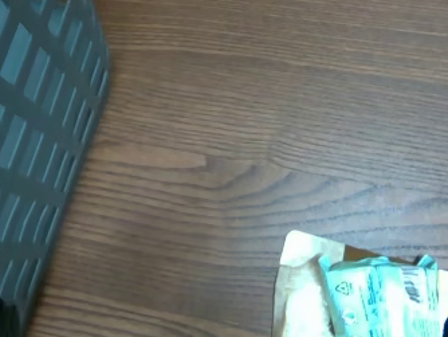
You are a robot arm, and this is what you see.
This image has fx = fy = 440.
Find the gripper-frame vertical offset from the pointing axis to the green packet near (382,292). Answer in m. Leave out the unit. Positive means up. -0.127
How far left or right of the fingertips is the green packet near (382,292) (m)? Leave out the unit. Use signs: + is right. 0.108
